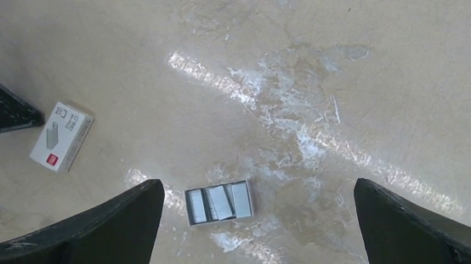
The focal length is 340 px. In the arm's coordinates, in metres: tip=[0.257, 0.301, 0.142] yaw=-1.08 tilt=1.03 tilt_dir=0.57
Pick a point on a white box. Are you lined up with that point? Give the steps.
White box: pixel (68, 125)
Spot straight below the gripper: (280, 191)
Offset right in the image ≈ -0.179 m
Offset up in the image ≈ 0.056 m
Image right, in the arm's axes = (cos(yaw), sin(yaw)) = (cos(-1.08), sin(-1.08)) = (0.471, -0.882)
Image up, in the arm's axes = (-sin(yaw), cos(yaw)) = (0.882, 0.471)
Move = offset right × image right + offset up × image up = -0.179 × (0.471, -0.882) + 0.056 × (0.882, 0.471) = (-0.035, 0.184) m
Goal = tip + move = (0.257, 0.301) + (-0.035, 0.184) = (0.222, 0.485) m
Length of the move = √((-0.035)² + 0.184²) = 0.187 m
Lined up (within 0.02 m)? 0.187 ≥ 0.02, so no
